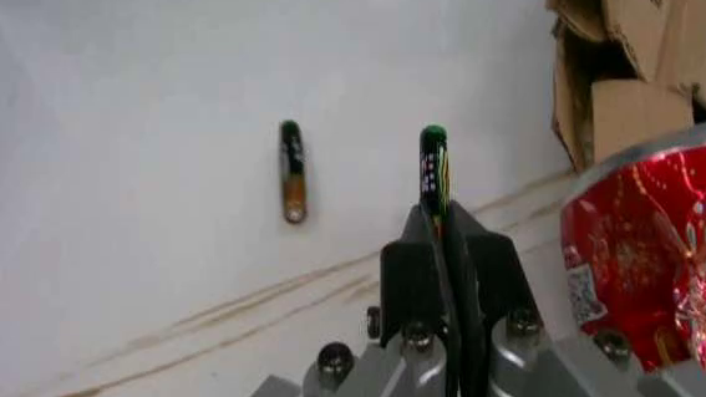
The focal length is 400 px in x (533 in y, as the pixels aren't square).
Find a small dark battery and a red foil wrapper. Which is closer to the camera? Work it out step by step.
Small dark battery: pixel (291, 149), depth ≈ 17.2 cm
Red foil wrapper: pixel (679, 227), depth ≈ 9.4 cm
Compare the depths: 9.4 < 17.2
Closer to the camera: red foil wrapper
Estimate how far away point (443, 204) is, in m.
0.139
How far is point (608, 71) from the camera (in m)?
0.146
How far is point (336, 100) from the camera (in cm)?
19.7
